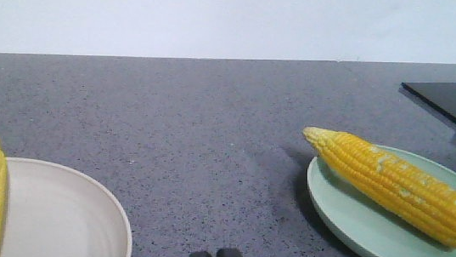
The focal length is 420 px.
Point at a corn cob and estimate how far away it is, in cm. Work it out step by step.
Position in the image: (440, 211)
Edge pixels: (378, 203), (404, 160)
Size in pixels = sqrt((404 - 378)^2 + (203 - 160)^2) = 50 px
True size: about 4.7 cm
Depth = focal length * true size / size in pixels = 420 * 4.7 / 50 = 39.5 cm
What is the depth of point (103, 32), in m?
0.601
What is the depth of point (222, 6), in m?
0.636
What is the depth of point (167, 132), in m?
0.470
